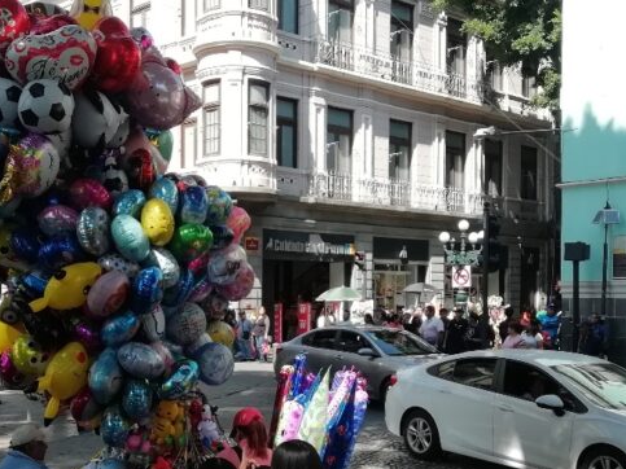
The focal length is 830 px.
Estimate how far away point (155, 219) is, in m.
5.922
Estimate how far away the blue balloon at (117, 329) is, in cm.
588.7
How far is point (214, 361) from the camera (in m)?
6.523
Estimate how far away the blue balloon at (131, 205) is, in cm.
595.3
